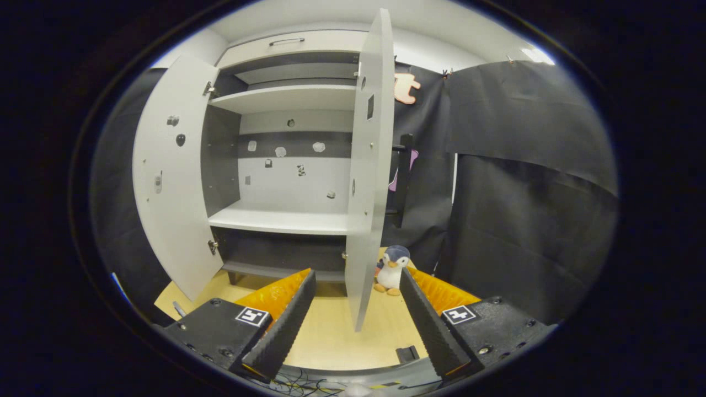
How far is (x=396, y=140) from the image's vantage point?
0.931 meters

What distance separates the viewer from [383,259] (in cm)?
63.4

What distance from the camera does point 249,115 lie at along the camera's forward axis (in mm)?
563

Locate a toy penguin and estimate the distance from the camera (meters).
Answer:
(391, 269), 0.617 meters

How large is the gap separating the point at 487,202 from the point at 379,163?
81.4 cm

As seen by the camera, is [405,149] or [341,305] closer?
[405,149]

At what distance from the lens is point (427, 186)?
102.9 cm

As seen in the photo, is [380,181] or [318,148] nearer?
[380,181]

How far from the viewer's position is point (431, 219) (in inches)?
42.25

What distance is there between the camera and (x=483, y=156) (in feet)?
2.239

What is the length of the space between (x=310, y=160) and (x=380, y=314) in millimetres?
720

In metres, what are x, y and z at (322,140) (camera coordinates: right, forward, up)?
(-0.123, 0.654, 0.283)

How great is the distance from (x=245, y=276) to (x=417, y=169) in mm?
1142

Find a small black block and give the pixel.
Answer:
(409, 353)

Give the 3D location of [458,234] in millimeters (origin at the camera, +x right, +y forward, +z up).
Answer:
(620, 891, -212)

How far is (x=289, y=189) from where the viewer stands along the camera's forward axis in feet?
2.284

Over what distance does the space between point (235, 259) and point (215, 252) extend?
12.2cm

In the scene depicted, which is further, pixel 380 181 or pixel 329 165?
pixel 329 165

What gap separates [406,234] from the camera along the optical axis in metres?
1.104
